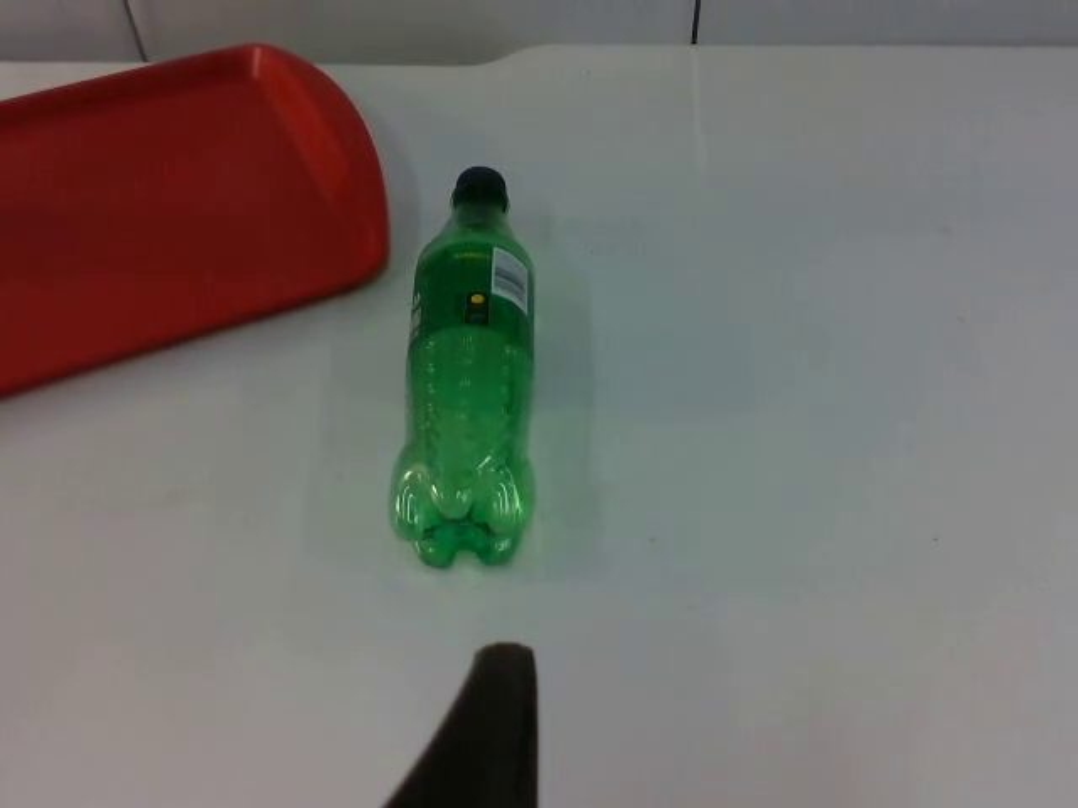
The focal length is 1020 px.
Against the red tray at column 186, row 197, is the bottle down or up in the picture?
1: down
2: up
1: down
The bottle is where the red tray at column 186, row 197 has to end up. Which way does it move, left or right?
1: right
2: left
1: right
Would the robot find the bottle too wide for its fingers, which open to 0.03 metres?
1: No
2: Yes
2: Yes
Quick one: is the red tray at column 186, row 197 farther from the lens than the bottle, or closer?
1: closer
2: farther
2: farther
